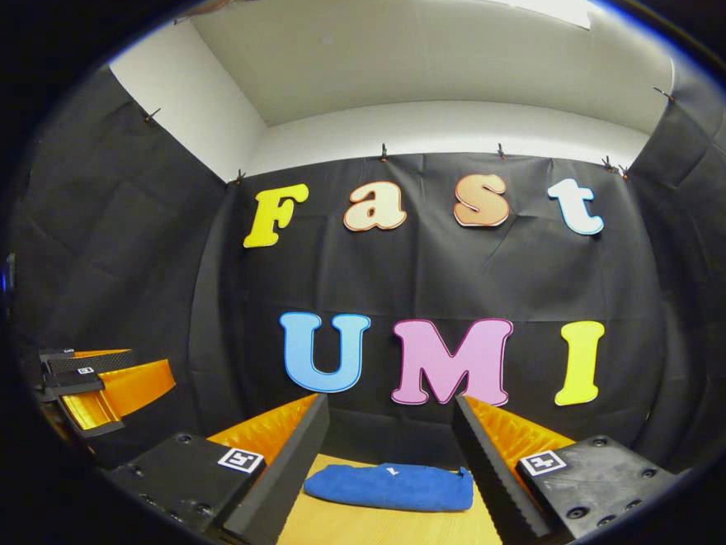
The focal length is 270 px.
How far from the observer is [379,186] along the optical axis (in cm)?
104.2

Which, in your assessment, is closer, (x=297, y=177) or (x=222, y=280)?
(x=222, y=280)

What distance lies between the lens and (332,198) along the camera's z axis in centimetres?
106.9

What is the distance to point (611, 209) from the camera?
0.749 metres

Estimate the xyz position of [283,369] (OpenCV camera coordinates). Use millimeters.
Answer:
(-279, 369, 827)

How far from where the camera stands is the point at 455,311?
754 mm

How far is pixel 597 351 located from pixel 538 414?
0.293 m

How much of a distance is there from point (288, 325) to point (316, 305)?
5.04 inches

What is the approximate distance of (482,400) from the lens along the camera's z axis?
2.023 feet

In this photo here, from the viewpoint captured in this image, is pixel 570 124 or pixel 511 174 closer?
pixel 511 174

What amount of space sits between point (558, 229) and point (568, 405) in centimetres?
69.8

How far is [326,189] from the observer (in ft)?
3.625

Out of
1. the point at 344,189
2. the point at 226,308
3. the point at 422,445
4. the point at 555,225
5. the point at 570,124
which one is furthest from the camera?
the point at 570,124

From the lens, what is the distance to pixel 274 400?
0.805 m

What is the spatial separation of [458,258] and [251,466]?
85.1 centimetres

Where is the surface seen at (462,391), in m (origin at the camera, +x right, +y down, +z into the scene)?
(0.275, 0.384, 0.647)

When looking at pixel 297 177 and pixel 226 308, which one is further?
pixel 297 177

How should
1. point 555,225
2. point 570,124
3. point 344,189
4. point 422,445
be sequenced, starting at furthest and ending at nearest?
1. point 570,124
2. point 344,189
3. point 555,225
4. point 422,445

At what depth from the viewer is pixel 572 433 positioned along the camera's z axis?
470 millimetres

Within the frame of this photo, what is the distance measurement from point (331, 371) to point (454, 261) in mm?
571

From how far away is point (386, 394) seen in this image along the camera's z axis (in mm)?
734

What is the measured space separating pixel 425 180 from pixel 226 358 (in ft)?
3.605

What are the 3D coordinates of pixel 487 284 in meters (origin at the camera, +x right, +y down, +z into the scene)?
(0.383, 0.040, 0.762)
